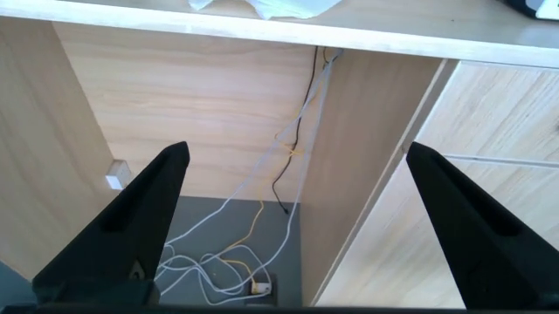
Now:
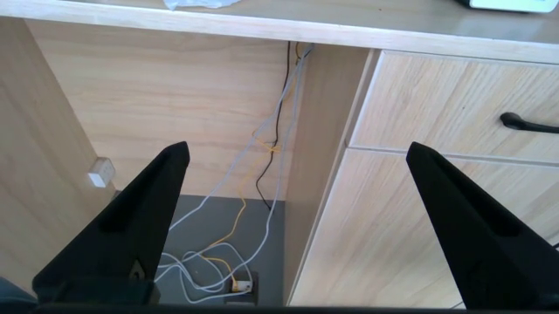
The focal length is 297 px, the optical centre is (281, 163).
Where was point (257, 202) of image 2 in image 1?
[273, 205]
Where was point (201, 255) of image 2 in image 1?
[219, 257]
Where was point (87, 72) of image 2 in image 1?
[113, 76]
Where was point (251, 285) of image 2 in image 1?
[271, 287]
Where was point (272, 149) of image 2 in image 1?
[294, 152]
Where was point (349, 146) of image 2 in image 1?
hidden
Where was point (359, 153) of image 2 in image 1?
hidden
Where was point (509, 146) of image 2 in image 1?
out of view
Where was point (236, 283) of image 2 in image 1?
[255, 285]
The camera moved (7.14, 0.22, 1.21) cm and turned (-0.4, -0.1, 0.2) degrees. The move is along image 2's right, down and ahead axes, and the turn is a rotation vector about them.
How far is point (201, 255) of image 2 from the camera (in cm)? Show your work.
In image 1: (219, 257)
Lens distortion: small
Corrected for the turn = (219, 257) rotated by (0.4, 0.1, -0.2) degrees = (220, 255)
Shift in x = 220 - 201 = 19 px
Pixels from centre = 220 - 281 = -61 px
Depth = (focal length * move right - pixels from centre * move ahead) / shift = (297 * 7.14 - (-61) * 1.21) / 19 = (2120.58 - (-73.81)) / 19 = 2194.39 / 19 = 115.5 cm
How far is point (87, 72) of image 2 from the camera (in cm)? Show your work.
In image 1: (113, 76)
Lens distortion: small
Corrected for the turn = (113, 76) rotated by (0.4, 0.1, -0.2) degrees = (113, 74)
Shift in x = 113 - 87 = 26 px
Pixels from centre = 113 - 281 = -168 px
Depth = (focal length * move right - pixels from centre * move ahead) / shift = (297 * 7.14 - (-168) * 1.21) / 26 = (2120.58 - (-203.28)) / 26 = 2323.86 / 26 = 89.4 cm
